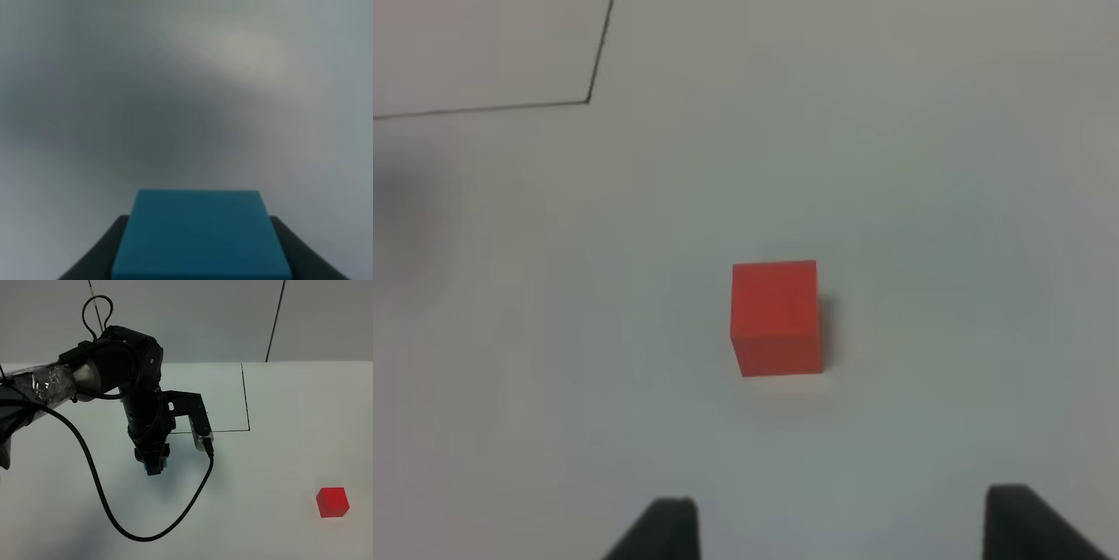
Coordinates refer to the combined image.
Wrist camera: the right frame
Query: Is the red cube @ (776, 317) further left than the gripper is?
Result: Yes.
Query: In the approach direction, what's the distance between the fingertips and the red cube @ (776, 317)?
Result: 22.8 centimeters.
